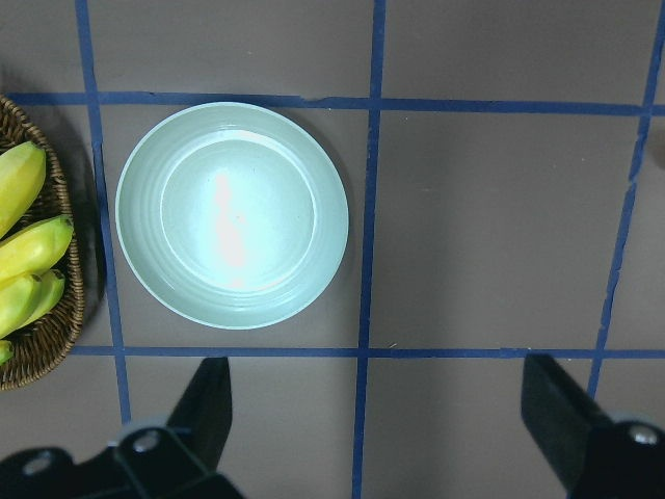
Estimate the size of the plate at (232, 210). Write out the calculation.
Physical size ≈ 19.5 cm
Edges: (115, 216), (347, 216)
Size in the image = 347 − 115 = 232 px
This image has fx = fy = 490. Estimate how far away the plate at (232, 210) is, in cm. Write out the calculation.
Depth = focal length × physical size / size in the image = 490 × 19.5 / 232 = 41.2 cm
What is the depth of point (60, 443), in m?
0.499
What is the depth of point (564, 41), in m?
0.402
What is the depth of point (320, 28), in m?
0.394
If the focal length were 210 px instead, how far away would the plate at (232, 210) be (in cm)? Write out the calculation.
Depth = focal length × physical size / size in the image = 210 × 19.5 / 232 = 17.7 cm
